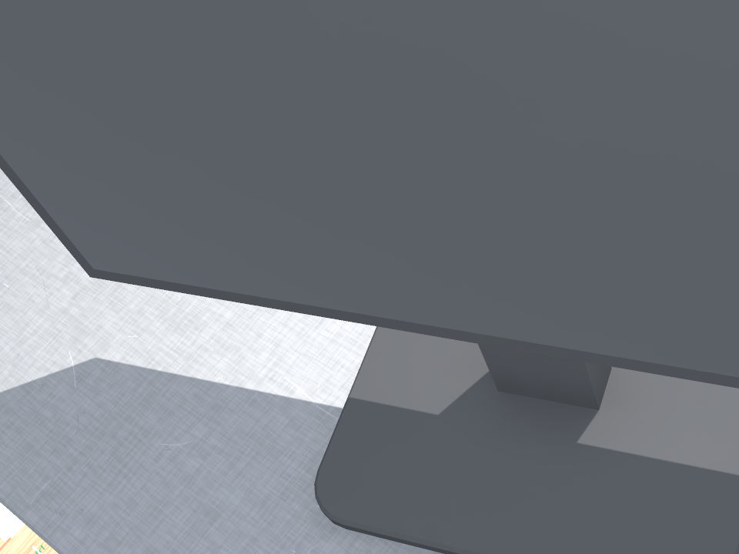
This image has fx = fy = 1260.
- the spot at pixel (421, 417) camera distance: 26in
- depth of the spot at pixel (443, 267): 22in
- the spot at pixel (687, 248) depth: 19in
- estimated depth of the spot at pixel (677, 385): 25in
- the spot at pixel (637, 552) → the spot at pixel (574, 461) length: 2in
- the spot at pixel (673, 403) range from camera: 25in
